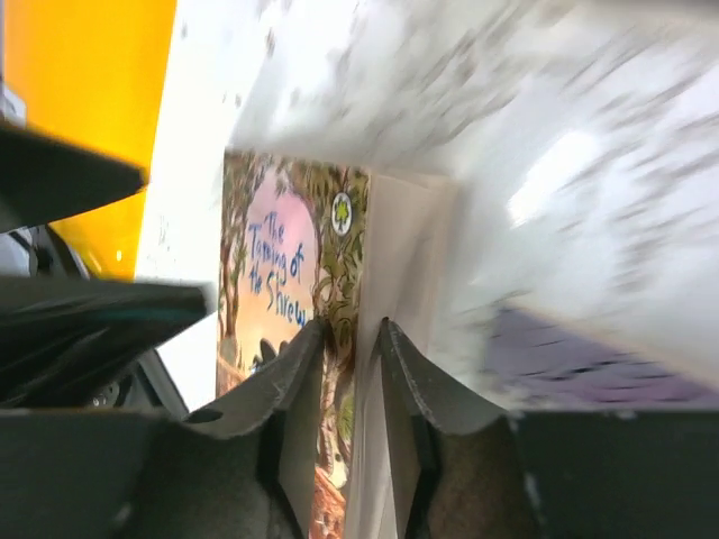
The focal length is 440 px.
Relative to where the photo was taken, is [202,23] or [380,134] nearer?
[380,134]

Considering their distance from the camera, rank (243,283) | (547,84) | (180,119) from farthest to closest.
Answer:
(180,119), (243,283), (547,84)

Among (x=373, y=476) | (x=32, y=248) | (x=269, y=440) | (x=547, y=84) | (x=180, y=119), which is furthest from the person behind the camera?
(x=32, y=248)

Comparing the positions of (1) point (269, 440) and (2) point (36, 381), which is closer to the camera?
(1) point (269, 440)

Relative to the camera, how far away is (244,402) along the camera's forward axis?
0.081m

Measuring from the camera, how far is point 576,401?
13.4cm

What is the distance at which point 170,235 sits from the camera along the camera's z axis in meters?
0.277

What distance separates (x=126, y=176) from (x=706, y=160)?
210 mm

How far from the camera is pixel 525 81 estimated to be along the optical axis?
13.4 cm

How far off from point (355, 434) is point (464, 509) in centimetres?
11.2

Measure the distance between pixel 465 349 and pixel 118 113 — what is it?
27.6 centimetres

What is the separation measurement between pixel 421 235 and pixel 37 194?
0.511ft

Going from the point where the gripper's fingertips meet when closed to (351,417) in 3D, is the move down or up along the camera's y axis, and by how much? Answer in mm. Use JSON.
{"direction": "down", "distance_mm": 32}

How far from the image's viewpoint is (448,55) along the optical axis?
0.149 metres

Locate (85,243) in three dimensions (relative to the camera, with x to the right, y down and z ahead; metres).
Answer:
(-0.219, -0.022, 0.351)

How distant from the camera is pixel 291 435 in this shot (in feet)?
0.257

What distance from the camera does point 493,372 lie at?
151 millimetres

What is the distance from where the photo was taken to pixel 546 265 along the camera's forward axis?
0.447ft

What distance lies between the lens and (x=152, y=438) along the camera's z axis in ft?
0.112

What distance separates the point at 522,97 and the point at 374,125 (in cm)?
5.7

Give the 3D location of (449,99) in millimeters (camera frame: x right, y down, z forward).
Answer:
(32, -59, 150)

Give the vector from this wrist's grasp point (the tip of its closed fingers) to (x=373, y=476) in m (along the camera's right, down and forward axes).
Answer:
(0.008, 0.058, 0.017)

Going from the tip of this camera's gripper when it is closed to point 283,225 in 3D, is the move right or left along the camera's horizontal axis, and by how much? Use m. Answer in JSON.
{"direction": "left", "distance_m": 0.030}

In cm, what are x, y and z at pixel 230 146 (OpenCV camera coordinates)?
(-6.6, -6.5, 22.8)

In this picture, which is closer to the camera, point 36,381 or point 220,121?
point 36,381

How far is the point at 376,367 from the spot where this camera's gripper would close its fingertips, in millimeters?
20

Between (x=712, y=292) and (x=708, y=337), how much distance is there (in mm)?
12
